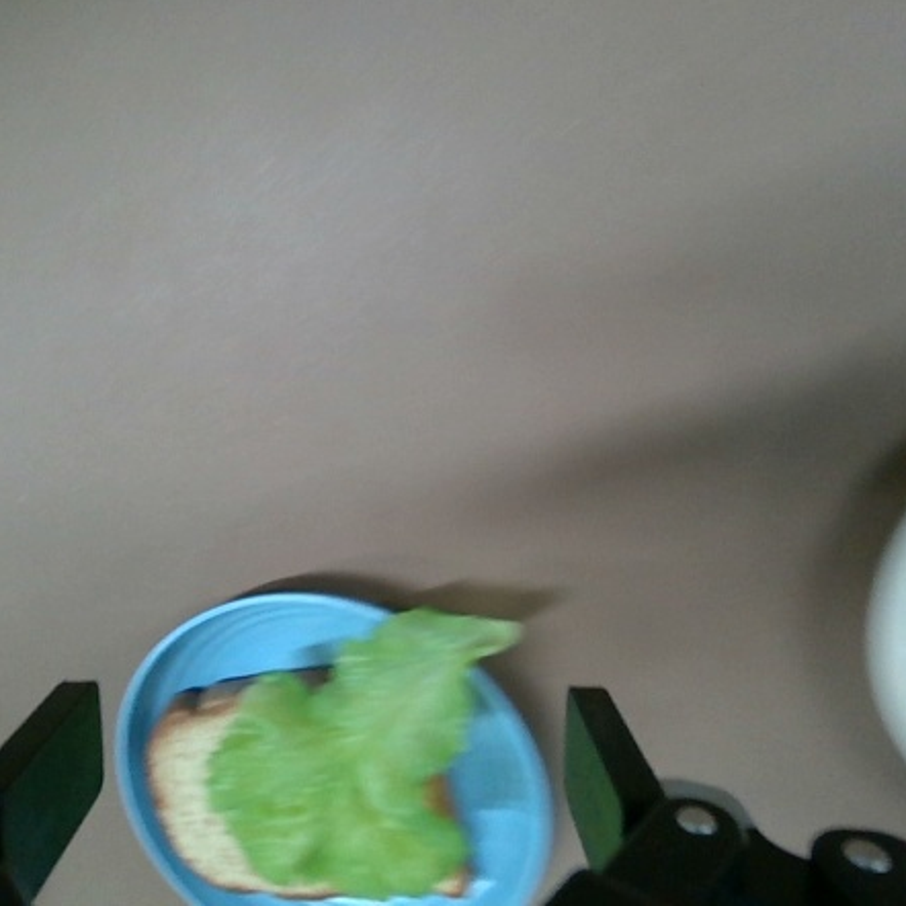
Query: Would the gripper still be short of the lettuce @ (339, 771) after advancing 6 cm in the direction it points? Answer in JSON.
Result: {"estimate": true}
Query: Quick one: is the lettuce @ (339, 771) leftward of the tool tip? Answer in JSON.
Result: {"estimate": true}
